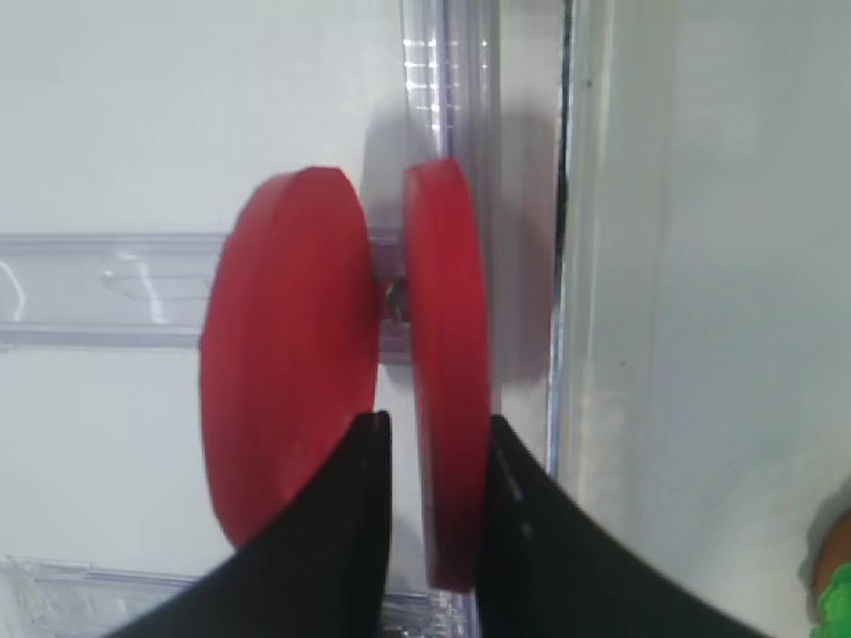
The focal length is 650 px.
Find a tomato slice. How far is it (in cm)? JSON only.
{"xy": [446, 294], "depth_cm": 9.2}
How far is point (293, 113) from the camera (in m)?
0.163
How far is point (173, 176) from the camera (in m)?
0.174
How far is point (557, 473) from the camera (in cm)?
19.1
